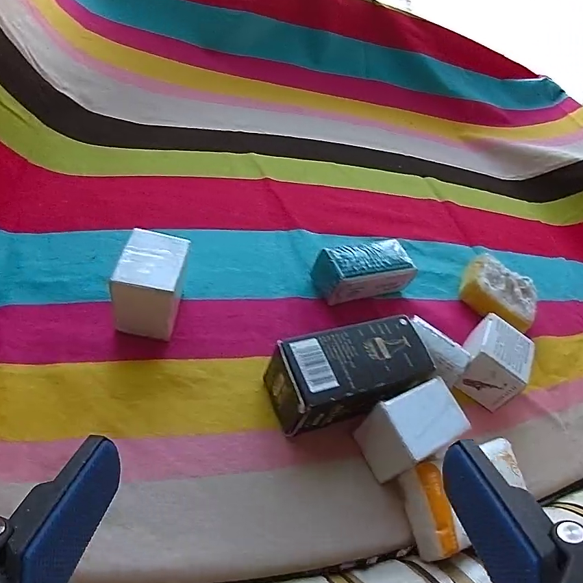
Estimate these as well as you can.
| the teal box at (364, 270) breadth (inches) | 1.4 |
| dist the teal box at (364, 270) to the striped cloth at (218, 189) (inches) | 5.6 |
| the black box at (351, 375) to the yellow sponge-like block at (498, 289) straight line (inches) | 6.6 |
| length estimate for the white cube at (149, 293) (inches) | 2.3 |
